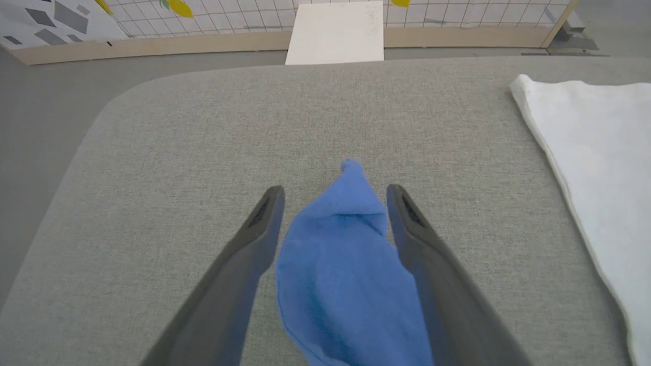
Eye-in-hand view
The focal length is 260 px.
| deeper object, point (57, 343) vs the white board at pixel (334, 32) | The white board at pixel (334, 32). |
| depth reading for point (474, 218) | 18.2 centimetres. |
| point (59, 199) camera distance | 26.0 centimetres. |
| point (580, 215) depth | 16.8 centimetres. |
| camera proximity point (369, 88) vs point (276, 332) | Point (276, 332). |
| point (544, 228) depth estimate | 17.2 centimetres. |
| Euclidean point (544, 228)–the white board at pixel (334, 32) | 63.0 centimetres. |
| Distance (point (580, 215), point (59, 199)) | 46.1 centimetres. |
